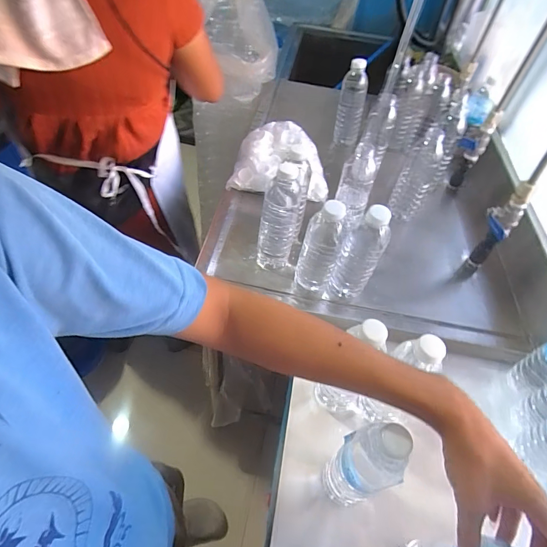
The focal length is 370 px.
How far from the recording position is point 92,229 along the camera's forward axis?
0.888 ft

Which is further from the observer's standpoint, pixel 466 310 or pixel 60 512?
pixel 466 310

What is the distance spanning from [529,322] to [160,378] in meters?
1.24

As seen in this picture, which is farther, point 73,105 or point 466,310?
point 466,310

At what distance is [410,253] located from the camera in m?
0.82

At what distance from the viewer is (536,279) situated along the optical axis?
737 mm

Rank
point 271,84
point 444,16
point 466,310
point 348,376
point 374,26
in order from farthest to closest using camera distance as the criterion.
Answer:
point 374,26 → point 444,16 → point 271,84 → point 466,310 → point 348,376

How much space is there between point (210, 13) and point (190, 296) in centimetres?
143.4

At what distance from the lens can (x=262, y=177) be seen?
802mm

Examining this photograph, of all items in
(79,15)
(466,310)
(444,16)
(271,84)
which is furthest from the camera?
(444,16)

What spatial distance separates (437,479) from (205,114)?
115.8 centimetres

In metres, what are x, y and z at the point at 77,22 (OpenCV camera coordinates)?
(-0.312, -0.399, 0.549)

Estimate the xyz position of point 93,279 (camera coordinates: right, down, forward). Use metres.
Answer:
(-0.128, 0.004, 0.259)

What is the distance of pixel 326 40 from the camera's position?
62.62 inches

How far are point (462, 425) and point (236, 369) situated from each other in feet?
2.45

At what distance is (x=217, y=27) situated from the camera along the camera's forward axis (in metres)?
1.35

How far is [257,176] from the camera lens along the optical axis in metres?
0.80

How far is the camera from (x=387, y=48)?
1.45 m

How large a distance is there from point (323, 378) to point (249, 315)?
0.10m

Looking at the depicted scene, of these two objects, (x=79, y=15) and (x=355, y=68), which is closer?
(x=79, y=15)

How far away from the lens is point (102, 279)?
0.26 meters

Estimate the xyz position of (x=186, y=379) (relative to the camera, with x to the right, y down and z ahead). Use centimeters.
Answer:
(-34.6, 41.3, 146.8)

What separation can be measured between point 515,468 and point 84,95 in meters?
0.79
